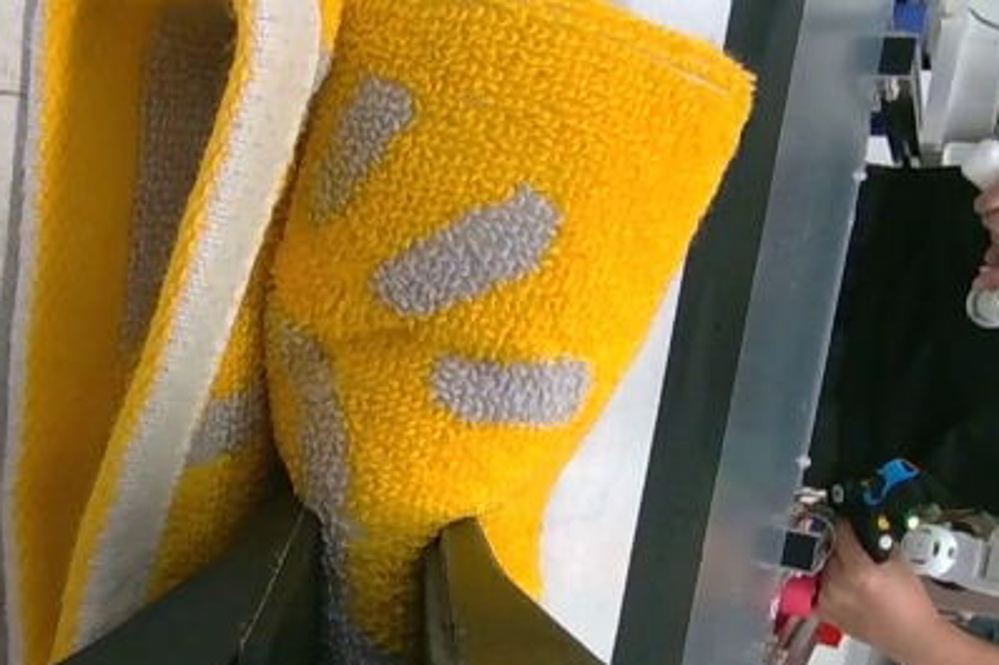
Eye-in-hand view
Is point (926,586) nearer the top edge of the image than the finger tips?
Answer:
No.
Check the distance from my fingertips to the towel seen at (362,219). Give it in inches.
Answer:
That's about 2.0 in.
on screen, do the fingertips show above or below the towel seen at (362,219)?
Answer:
The fingertips appear below the towel seen at (362,219) in the picture.
